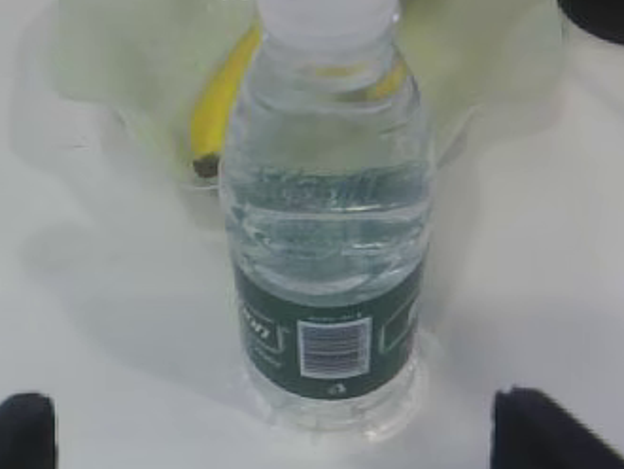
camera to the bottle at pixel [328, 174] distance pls Approximately 22.8cm.
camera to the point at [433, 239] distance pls Approximately 37.2cm.
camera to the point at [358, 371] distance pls Approximately 28.5cm.
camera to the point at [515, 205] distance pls Approximately 38.2cm.
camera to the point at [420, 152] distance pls Approximately 24.2cm.
